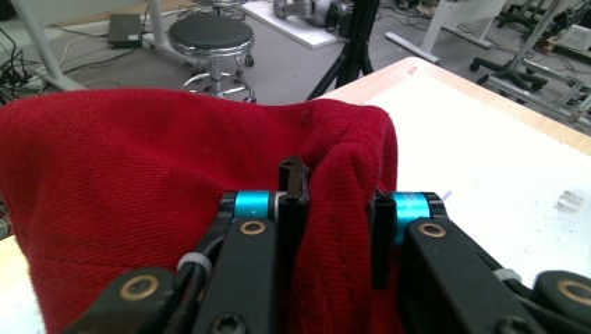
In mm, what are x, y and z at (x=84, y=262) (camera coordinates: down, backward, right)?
(29, -90, -63)

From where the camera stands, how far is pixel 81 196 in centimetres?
9.4

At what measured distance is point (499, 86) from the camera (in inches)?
75.95

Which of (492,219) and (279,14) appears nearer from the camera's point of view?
(492,219)

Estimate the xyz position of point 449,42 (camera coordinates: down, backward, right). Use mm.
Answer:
(-1042, -2508, 1283)

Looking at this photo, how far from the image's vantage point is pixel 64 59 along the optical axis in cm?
163.9

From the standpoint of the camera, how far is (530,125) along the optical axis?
0.529 meters

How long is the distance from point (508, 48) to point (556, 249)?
2947 millimetres

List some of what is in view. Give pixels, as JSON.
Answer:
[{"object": "cloth", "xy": [173, 181]}]

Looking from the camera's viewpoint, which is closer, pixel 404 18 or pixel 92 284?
pixel 92 284

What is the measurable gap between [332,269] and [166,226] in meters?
0.056

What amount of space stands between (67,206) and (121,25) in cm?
225.5

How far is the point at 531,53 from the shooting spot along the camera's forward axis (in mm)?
2535

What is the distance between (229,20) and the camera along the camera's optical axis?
48.34 inches

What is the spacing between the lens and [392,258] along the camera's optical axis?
0.087 metres

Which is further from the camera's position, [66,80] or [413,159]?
[66,80]

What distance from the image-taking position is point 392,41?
7.861ft

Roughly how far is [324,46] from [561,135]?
183.7cm
